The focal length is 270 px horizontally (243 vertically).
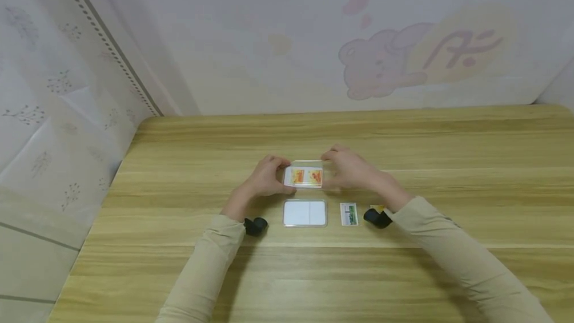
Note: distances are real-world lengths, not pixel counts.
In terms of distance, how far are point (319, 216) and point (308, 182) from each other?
0.263ft

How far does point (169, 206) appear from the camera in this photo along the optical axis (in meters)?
0.525

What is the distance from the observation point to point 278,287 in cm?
42.4

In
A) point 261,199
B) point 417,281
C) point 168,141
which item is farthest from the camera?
point 168,141

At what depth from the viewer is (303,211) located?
49.4 centimetres

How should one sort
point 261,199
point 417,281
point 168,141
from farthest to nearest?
1. point 168,141
2. point 261,199
3. point 417,281

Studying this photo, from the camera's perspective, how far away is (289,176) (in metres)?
0.542

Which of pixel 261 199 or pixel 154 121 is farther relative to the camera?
pixel 154 121

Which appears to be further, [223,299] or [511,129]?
[511,129]

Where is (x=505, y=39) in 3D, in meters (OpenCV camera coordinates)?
(0.387, -0.240, 0.475)

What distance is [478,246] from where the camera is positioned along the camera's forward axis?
326 mm

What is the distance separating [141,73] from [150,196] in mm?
277

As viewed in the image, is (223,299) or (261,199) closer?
(223,299)

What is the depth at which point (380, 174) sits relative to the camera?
40.3cm

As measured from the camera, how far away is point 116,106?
564 mm

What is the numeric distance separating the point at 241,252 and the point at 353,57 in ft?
1.431

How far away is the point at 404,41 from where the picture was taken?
1.540 feet

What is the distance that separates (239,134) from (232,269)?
32.1 centimetres

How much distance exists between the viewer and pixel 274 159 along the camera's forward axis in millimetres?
520

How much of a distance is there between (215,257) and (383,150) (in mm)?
408

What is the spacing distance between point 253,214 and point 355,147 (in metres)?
0.268

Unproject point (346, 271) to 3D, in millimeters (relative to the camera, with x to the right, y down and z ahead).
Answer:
(99, 200, 427)

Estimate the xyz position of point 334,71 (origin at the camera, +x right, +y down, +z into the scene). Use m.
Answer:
(0.092, -0.191, 0.521)
